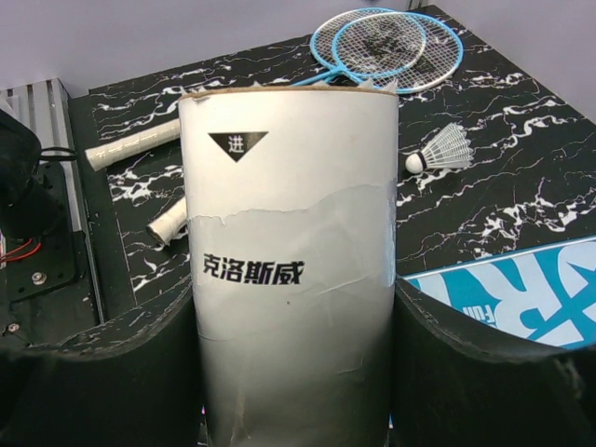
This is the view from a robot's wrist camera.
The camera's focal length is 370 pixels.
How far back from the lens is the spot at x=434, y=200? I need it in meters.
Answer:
I'd say 0.474 meters.
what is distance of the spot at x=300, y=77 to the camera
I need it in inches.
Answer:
24.3 inches from the camera.
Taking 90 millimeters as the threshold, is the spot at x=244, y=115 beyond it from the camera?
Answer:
no
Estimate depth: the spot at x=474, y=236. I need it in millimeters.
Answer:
It's 444 millimeters away.
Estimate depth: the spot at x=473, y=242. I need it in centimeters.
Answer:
Looks like 43.9 centimeters.
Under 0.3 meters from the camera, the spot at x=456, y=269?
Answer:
no
